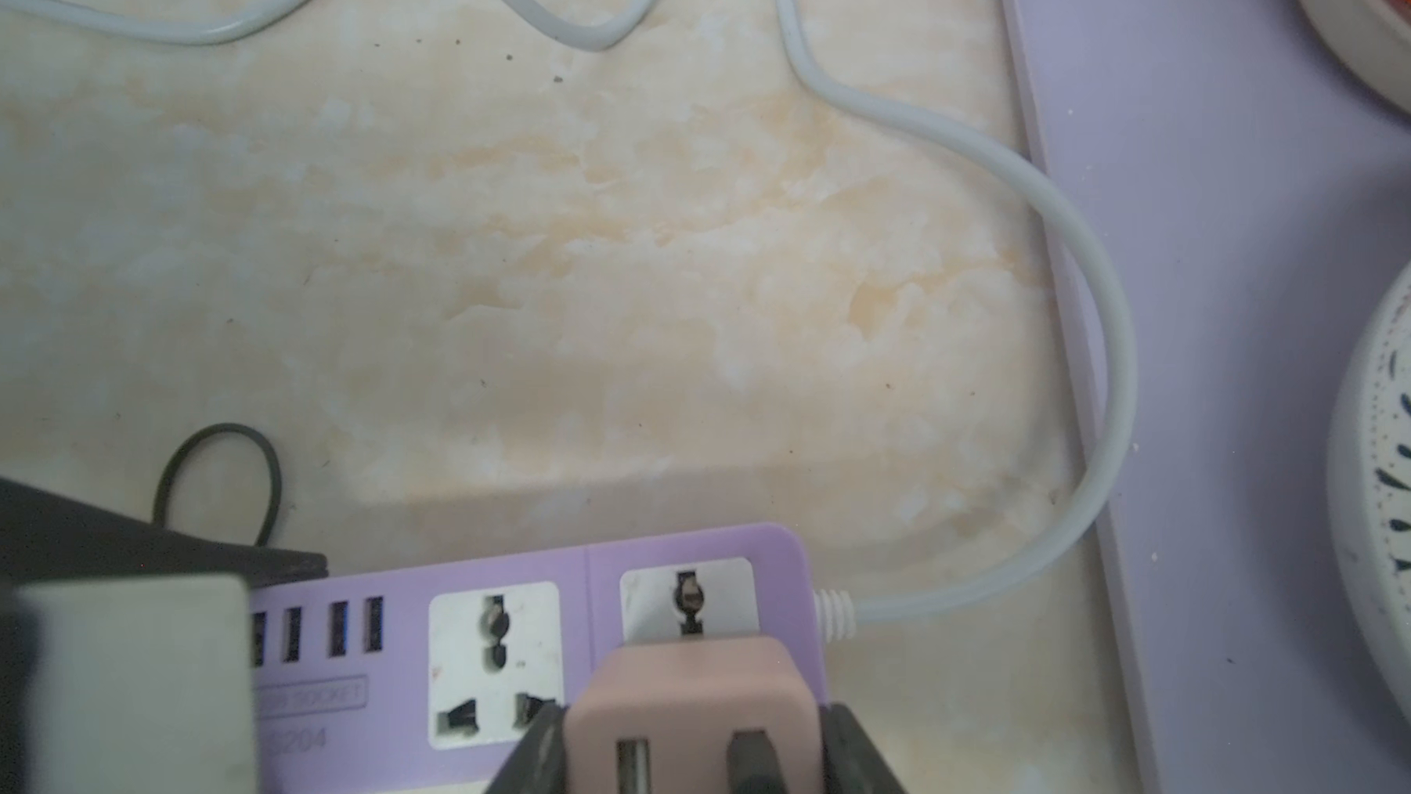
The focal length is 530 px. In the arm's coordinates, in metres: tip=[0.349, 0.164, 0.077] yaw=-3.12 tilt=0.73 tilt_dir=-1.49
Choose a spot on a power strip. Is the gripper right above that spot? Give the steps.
Power strip: at (411, 664)
Spot straight below the gripper: (696, 696)
Offset right in the image ≈ -0.066 m
Offset up in the image ≈ 0.000 m
Image right, in the arm's axes = (cos(yaw), sin(yaw)) = (cos(-3.12), sin(-3.12)) = (-1.000, -0.022)
Image up, in the arm's axes = (-sin(yaw), cos(yaw)) = (0.022, -1.000)
Move = offset right × image right + offset up × image up = -0.066 × (-1.000, -0.022) + 0.000 × (0.022, -1.000) = (0.066, 0.001) m
Goal = tip + move = (0.349, 0.164) + (0.066, 0.001) = (0.415, 0.165) m
Length of the move = √(0.066² + 0.001²) = 0.066 m
Lined up (within 0.02 m)? 0.066 ≥ 0.02, so no
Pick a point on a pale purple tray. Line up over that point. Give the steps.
Pale purple tray: at (1261, 191)
Spot straight below the gripper: (696, 696)
Offset right in the image ≈ 0.186 m
Offset up in the image ≈ 0.134 m
Image right, in the arm's axes = (cos(yaw), sin(yaw)) = (cos(-3.12), sin(-3.12)) = (-1.000, -0.022)
Image up, in the arm's axes = (-sin(yaw), cos(yaw)) = (0.022, -1.000)
Move = offset right × image right + offset up × image up = 0.186 × (-1.000, -0.022) + 0.134 × (0.022, -1.000) = (-0.183, -0.138) m
Goal = tip + move = (0.349, 0.164) + (-0.183, -0.138) = (0.166, 0.026) m
Length of the move = √((-0.183)² + (-0.138)²) = 0.229 m
Lined up to begin with (within 0.02 m)? 0.229 ≥ 0.02, so no
